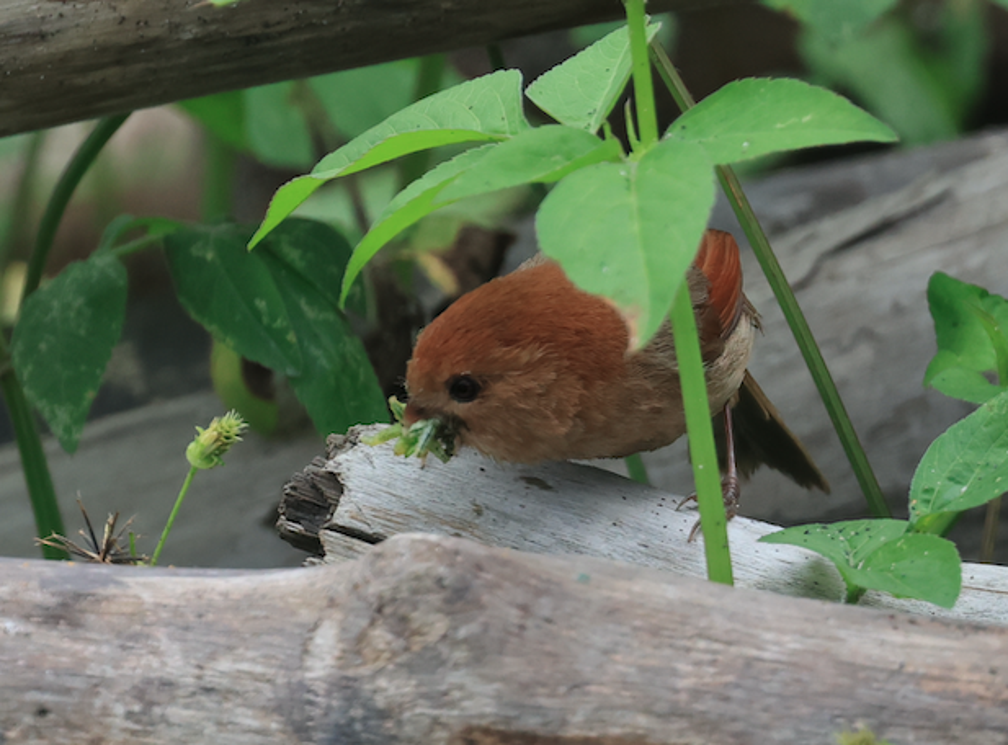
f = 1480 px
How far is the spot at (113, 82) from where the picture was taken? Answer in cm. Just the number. 33.9
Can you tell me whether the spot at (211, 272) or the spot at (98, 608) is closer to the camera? spot at (98, 608)
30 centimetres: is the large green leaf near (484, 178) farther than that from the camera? no
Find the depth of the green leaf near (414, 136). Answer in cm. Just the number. 24.9
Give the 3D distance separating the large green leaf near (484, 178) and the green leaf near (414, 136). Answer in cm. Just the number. 2.3
